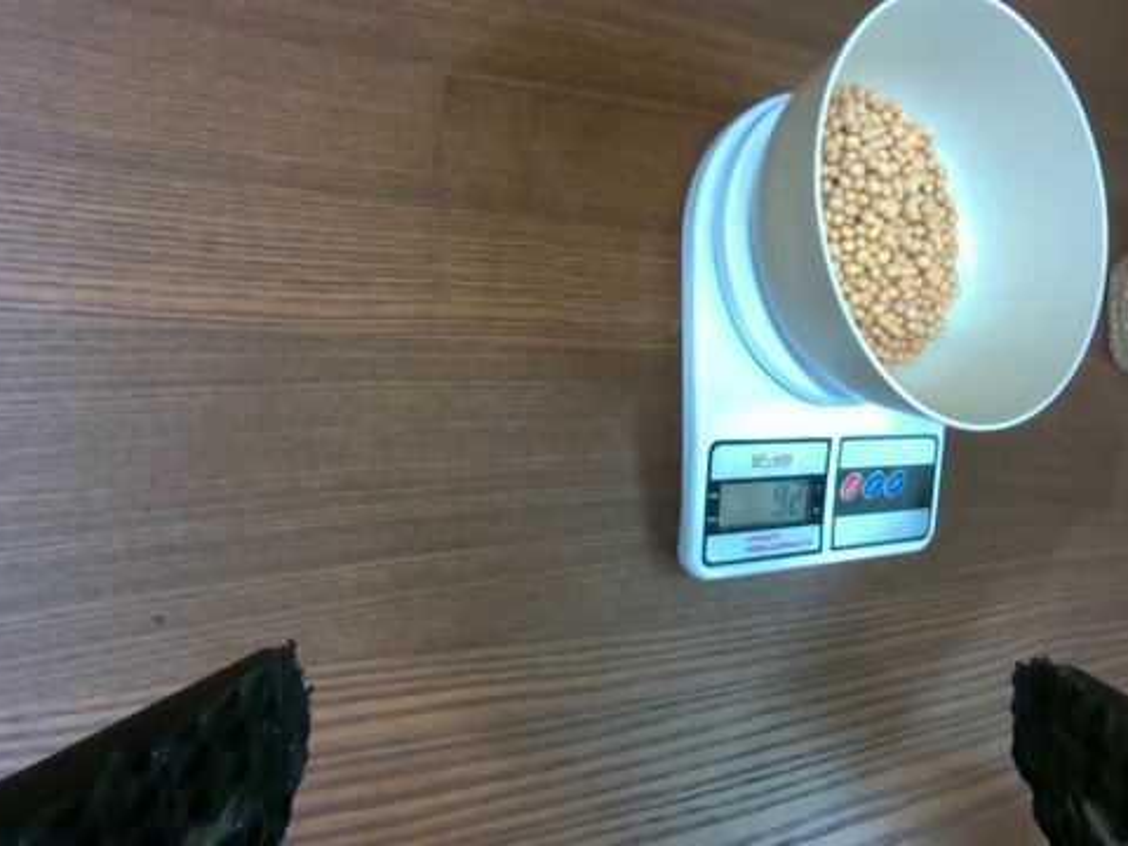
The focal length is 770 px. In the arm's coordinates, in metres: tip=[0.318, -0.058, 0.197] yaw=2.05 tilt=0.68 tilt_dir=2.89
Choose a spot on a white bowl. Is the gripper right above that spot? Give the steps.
White bowl: at (950, 57)
Going straight down, the gripper lands at: (402, 528)
Error right in the image ≈ 0.201 m
Error up in the image ≈ 0.194 m
Image right, in the arm's axes = (cos(yaw), sin(yaw)) = (cos(2.05), sin(2.05)) = (-0.461, 0.887)
Image up, in the arm's axes = (-sin(yaw), cos(yaw)) = (-0.887, -0.461)
Move = error right * image right + error up * image up = 0.201 * (-0.461, 0.887) + 0.194 * (-0.887, -0.461) = (-0.265, 0.089) m
New position = tip + move = (0.318, -0.058) + (-0.265, 0.089) = (0.053, 0.031) m
Distance to move = sqrt((-0.265)^2 + 0.089^2) = 0.280 m
Lined up (within 0.02 m)? 0.280 >= 0.02, so no
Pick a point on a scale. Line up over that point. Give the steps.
Scale: at (809, 466)
Going straight down, the gripper lands at: (402, 528)
Error right in the image ≈ 0.174 m
Error up in the image ≈ 0.023 m
Image right, in the arm's axes = (cos(yaw), sin(yaw)) = (cos(2.05), sin(2.05)) = (-0.461, 0.887)
Image up, in the arm's axes = (-sin(yaw), cos(yaw)) = (-0.887, -0.461)
Move = error right * image right + error up * image up = 0.174 * (-0.461, 0.887) + 0.023 * (-0.887, -0.461) = (-0.101, 0.144) m
New position = tip + move = (0.318, -0.058) + (-0.101, 0.144) = (0.217, 0.086) m
Distance to move = sqrt((-0.101)^2 + 0.144^2) = 0.176 m
Lined up before the move (within 0.02 m)? 0.176 >= 0.02, so no
